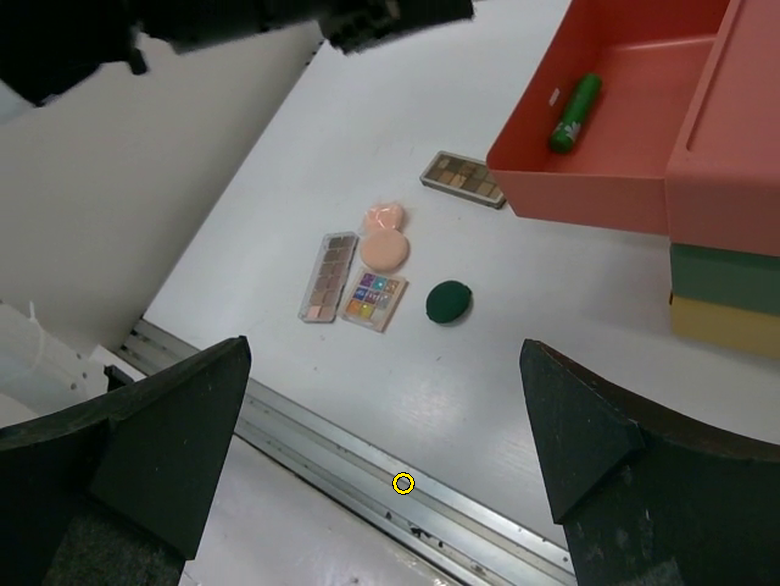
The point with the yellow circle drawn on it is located 14 in from the end effector's fingertips.
